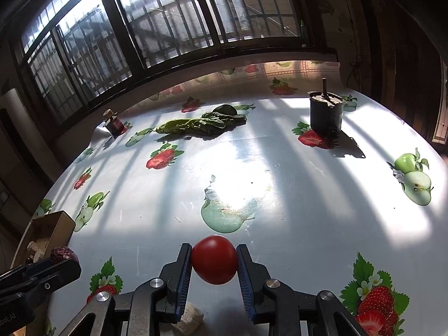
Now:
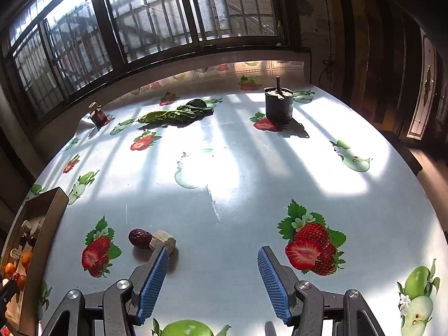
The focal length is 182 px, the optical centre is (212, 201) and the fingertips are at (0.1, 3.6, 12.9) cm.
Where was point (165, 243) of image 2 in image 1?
[189, 324]
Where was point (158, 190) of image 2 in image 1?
[179, 230]
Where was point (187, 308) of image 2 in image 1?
out of view
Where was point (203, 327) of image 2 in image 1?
out of view
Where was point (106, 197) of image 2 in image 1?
[114, 232]
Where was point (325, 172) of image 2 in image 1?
[390, 208]
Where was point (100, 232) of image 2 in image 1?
[106, 279]
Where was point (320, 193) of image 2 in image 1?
[388, 240]
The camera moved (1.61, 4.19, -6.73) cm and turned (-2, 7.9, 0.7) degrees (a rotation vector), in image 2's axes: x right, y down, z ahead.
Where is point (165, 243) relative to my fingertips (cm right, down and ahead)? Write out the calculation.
In image 1: (189, 324)
Lens distortion: too large to triangulate
Estimated depth ≈ 17.4 cm
Right of the camera ≈ -4.7 cm
Down from the camera ≈ 4.2 cm
Offset = (right, down, depth) - fingertips = (-4.7, 4.2, 17.4) - (0.1, 3.6, 12.9) = (-4.8, 0.6, 4.5) cm
If I closed now, would that point be between the fingertips? no
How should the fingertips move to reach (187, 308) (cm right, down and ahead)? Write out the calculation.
In image 1: out of view, so can't triangulate
Estimated depth ≈ 14.9 cm
Right of the camera ≈ -2.4 cm
Down from the camera ≈ 10.1 cm
Offset = (right, down, depth) - fingertips = (-2.4, 10.1, 14.9) - (0.1, 3.6, 12.9) = (-2.5, 6.5, 2.0) cm
If I closed now, would that point be between the fingertips? no
